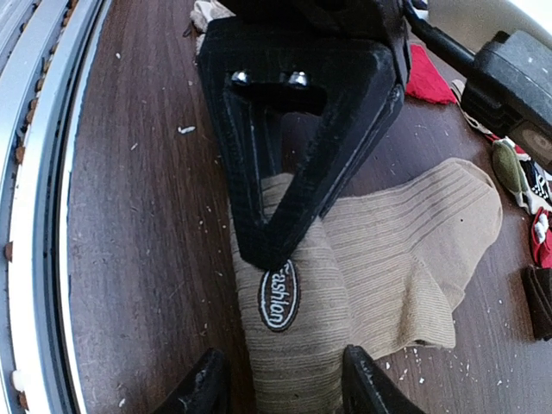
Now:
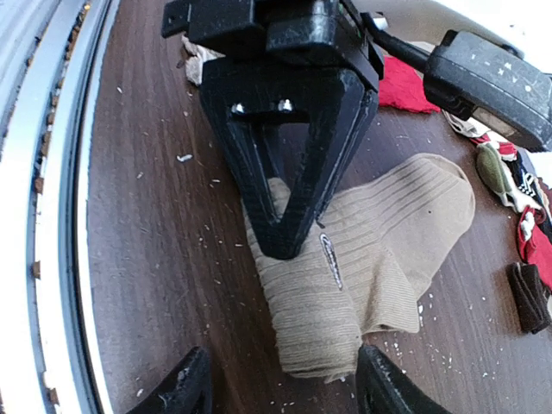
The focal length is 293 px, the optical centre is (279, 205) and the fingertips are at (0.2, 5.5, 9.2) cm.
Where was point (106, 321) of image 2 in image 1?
[84, 315]
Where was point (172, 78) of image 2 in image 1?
[178, 47]
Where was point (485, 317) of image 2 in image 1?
[501, 322]
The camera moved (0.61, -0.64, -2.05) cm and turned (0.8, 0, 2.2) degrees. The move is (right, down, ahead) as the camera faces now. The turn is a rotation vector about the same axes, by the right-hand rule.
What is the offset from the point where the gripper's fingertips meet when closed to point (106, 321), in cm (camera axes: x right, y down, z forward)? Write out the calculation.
In image 1: (84, 315)
Lens distortion: too large to triangulate
Estimated depth ≈ 10.3 cm
Right of the camera ≈ -7.4 cm
Down from the camera ≈ 4.9 cm
From the fingertips = (right, down, depth) − fingertips = (-7.4, 4.9, 10.3) − (0.2, 5.5, 9.2) = (-7.6, -0.6, 1.1) cm
Would the fingertips close on that exact spot? no
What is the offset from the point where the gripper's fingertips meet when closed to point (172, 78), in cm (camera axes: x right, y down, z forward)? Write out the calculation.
In image 1: (178, 47)
Lens distortion: too large to triangulate
Estimated depth ≈ 17.1 cm
Right of the camera ≈ -7.0 cm
Down from the camera ≈ -8.2 cm
From the fingertips = (right, down, depth) − fingertips = (-7.0, -8.2, 17.1) − (0.2, 5.5, 9.2) = (-7.2, -13.7, 7.9) cm
Would the fingertips close on that exact spot? no
